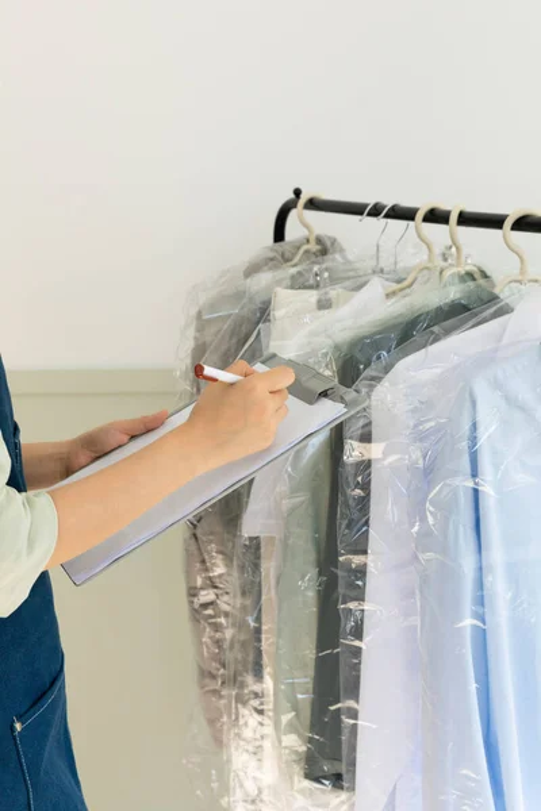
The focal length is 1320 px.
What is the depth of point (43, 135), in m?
1.86
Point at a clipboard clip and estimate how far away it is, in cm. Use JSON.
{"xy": [310, 383], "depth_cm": 125.1}
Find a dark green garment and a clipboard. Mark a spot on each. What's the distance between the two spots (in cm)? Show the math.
Dark green garment: at (353, 541), depth: about 128.7 cm
Clipboard: at (217, 484), depth: about 122.6 cm
Gap across the image: about 14.3 cm
Depth gap = 128.7 - 122.6 = 6.1 cm
Straight-line distance = sqrt(gap across the image^2 + depth gap^2) = sqrt(14.3^2 + 6.1^2) = 15.5 cm
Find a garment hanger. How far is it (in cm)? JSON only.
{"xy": [429, 246], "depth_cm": 145.3}
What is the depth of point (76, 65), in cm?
184.0
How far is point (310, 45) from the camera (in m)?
1.84
